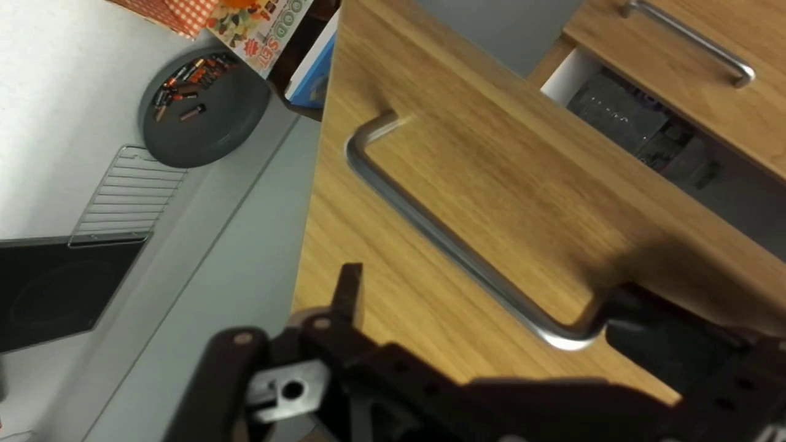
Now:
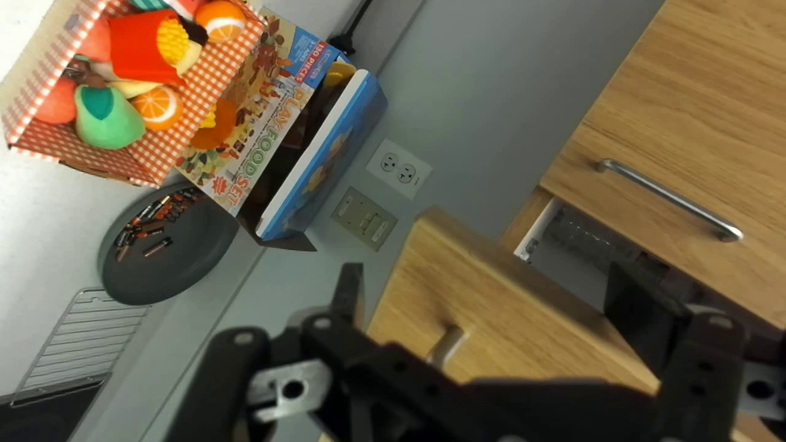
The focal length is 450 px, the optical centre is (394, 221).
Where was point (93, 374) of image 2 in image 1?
[137, 229]
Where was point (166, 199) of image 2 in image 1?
[199, 62]
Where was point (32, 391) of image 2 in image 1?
[86, 236]
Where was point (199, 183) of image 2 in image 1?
[231, 45]
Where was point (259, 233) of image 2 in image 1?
[288, 96]
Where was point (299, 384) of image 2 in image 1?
on the gripper
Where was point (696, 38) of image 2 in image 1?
out of view
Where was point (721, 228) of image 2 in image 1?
[736, 69]
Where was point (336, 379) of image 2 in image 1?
on the gripper
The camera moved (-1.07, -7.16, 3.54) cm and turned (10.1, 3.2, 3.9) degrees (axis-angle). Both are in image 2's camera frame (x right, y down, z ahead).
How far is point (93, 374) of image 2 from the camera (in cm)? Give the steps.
Same point in image 1: (137, 229)
Lens distortion: small
Corrected for the turn = (137, 229) rotated by (-10.1, -3.2, -3.9) degrees = (100, 331)
Parallax in y = 331 − 374 = -43 px
Pixels from centre = 331 − 221 = 110 px
Depth = (focal length × move down − pixels from centre × move ahead) ÷ parallax = (450 × (-7.16) − 110 × 3.54) ÷ (-43) = (-3222 − 389.4) ÷ (-43) = -3611.4 ÷ (-43) = 84.0 cm
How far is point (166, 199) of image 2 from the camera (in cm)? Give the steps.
Same point in image 1: (199, 62)
Lens distortion: small
Corrected for the turn = (199, 62) rotated by (-10.1, -3.2, -3.9) degrees = (170, 158)
Parallax in y = 158 − 199 = -41 px
Pixels from centre = 158 − 221 = -63 px
Depth = (focal length × move down − pixels from centre × move ahead) ÷ parallax = (450 × (-7.16) − (-63) × 3.54) ÷ (-41) = (-3222 − (-223.02)) ÷ (-41) = -2998.98 ÷ (-41) = 73.1 cm
